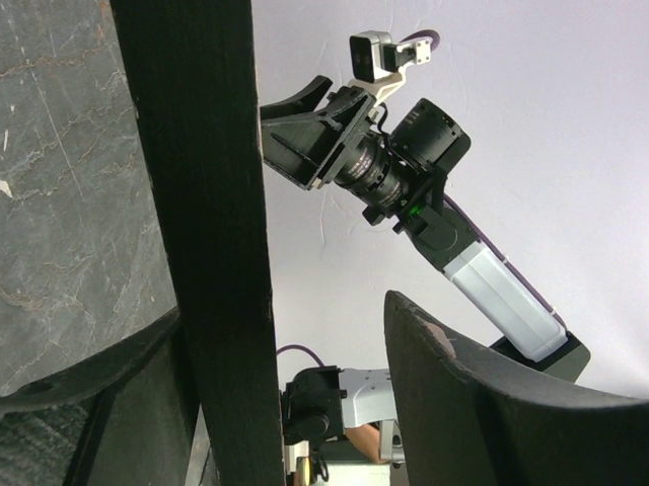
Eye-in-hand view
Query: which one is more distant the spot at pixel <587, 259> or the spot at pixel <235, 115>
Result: The spot at pixel <587, 259>.
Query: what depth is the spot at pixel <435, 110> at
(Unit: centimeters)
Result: 43.3 centimeters.
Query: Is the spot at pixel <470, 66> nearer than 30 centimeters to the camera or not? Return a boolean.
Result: False
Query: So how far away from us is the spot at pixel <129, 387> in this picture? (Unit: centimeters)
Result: 7.4 centimeters.
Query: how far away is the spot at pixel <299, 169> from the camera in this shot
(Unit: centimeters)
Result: 38.8 centimeters.
